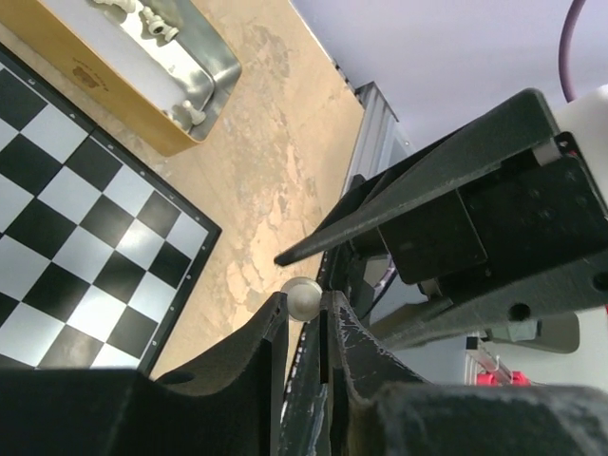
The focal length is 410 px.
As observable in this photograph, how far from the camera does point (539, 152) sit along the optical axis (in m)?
0.158

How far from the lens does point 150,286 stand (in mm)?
345

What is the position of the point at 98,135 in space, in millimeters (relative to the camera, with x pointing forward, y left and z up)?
(332, 161, 73)

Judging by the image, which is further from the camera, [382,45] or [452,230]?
[382,45]

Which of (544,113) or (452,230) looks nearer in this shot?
(544,113)

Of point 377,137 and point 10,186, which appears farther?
point 377,137

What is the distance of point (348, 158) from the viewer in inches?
25.14

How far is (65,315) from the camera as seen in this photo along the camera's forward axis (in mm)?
295

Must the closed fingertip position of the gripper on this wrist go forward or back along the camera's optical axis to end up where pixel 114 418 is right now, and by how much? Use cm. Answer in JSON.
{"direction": "back", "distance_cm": 11.6}

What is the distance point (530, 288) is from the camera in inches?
6.11

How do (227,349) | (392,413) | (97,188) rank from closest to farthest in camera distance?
(392,413), (227,349), (97,188)

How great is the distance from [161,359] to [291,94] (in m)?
0.367

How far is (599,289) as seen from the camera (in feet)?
0.482

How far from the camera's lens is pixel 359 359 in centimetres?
8.3

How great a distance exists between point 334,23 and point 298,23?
7.9 cm

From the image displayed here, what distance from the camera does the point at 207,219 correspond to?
39.9cm

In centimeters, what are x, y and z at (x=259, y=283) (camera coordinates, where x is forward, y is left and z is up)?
(46.1, 4.9, -6.2)

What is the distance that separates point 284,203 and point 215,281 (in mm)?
142

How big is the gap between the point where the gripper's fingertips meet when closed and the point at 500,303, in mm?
76

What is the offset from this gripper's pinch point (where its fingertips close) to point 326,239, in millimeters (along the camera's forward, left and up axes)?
(11, -6, 22)

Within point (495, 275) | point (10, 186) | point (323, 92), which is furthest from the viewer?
point (323, 92)

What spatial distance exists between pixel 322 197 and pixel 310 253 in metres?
0.418

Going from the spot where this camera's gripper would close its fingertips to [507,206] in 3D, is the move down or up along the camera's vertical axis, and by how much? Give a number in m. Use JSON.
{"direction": "up", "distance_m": 0.036}

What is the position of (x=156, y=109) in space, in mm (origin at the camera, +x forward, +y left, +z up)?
(337, 118, 95)

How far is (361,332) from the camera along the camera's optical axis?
4.02 inches

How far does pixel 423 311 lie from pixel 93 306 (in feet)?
0.820

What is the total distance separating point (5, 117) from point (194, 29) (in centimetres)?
19.4
